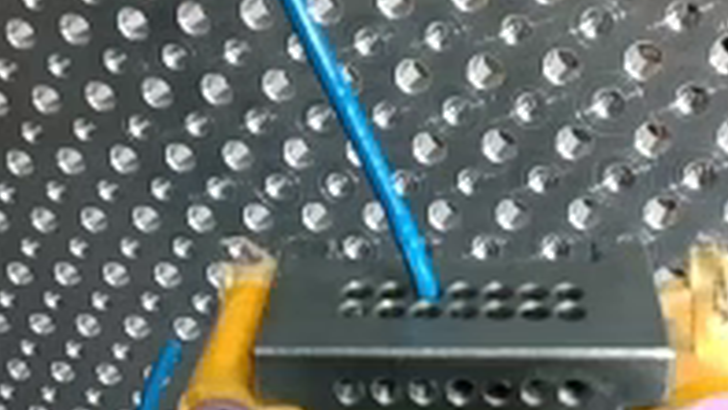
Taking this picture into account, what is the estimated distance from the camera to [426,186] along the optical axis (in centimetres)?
30.3

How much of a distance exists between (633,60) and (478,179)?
0.056 m

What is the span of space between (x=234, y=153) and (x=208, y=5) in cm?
4.6

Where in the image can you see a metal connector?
(456, 315)

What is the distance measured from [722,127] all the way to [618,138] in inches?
1.01

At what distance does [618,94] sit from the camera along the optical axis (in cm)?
26.6

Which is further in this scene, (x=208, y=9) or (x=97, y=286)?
(x=97, y=286)

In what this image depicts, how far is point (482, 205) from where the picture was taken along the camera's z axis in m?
0.298

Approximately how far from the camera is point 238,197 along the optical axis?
332mm

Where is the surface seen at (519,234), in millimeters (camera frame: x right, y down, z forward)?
(42, 8, 298)

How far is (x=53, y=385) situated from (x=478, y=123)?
8.11 inches

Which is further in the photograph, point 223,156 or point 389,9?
point 223,156

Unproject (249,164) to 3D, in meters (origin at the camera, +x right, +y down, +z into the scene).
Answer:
(-0.033, -0.012, 0.325)

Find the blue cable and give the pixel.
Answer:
[308,46]

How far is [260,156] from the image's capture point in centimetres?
32.1

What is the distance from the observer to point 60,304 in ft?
1.269

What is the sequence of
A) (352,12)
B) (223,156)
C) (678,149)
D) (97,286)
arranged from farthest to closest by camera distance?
(97,286) → (223,156) → (352,12) → (678,149)

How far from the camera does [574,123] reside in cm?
27.4

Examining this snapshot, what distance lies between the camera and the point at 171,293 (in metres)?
0.364
